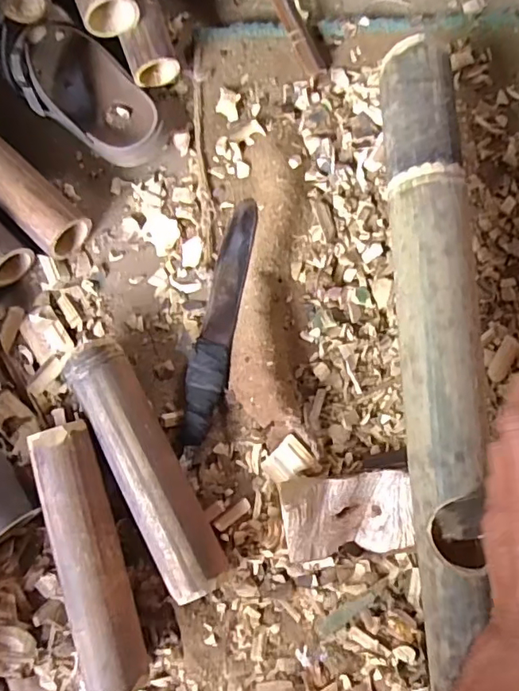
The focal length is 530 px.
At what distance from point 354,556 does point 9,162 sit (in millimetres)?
513

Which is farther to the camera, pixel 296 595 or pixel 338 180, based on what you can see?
pixel 338 180

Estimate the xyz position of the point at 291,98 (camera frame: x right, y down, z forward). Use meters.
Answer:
(0.034, -0.267, 0.585)

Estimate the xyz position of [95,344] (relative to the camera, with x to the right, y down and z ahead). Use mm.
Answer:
(-152, -1, 496)

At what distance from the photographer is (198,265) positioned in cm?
55.5

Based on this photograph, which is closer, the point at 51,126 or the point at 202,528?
the point at 202,528

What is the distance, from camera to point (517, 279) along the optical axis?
0.544 m

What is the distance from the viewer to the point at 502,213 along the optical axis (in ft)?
1.816

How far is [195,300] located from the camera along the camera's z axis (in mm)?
555

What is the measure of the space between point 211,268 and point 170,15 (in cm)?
29.2

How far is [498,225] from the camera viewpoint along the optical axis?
552mm

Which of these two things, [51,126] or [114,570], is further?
[51,126]

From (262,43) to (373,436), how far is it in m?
0.440

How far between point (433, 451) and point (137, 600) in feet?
1.045

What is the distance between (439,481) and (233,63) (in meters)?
0.479

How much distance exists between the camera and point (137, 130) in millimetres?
572

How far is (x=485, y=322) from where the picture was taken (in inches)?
21.07

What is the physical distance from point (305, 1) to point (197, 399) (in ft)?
1.498

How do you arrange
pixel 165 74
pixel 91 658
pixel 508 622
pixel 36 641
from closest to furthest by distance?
pixel 508 622 → pixel 91 658 → pixel 36 641 → pixel 165 74

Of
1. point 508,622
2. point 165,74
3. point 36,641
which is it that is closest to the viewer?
point 508,622

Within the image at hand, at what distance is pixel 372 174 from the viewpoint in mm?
566

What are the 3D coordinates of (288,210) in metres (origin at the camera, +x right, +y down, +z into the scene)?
(0.030, -0.139, 0.551)

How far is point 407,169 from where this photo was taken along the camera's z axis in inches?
18.06
